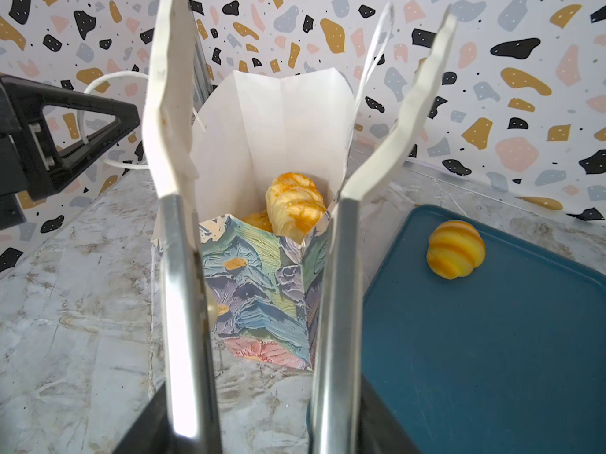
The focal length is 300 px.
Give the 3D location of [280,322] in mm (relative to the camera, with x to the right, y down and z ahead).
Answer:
(-25, 91, 306)

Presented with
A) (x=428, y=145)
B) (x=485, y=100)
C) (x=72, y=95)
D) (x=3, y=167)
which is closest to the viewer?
(x=3, y=167)

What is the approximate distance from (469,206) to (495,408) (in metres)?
0.287

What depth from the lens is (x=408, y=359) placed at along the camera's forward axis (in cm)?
39.7

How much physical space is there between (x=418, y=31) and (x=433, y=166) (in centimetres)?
23.9

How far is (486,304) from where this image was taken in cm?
43.7

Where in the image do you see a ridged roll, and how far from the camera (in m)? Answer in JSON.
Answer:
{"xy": [455, 248], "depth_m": 0.439}

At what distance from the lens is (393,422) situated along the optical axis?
0.078 metres

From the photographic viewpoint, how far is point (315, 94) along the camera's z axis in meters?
0.299

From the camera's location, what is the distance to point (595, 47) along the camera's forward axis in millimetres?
396

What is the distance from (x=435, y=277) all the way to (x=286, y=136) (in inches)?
11.43

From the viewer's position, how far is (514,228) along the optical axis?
1.683 ft

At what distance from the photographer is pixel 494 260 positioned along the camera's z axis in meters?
0.475

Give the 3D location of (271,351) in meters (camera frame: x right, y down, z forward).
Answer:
(-0.043, 0.148, 0.385)

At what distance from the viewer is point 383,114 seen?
0.591 metres

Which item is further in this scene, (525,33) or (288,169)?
(525,33)

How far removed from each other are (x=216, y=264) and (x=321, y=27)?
48.3cm

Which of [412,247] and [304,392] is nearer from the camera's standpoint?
[304,392]
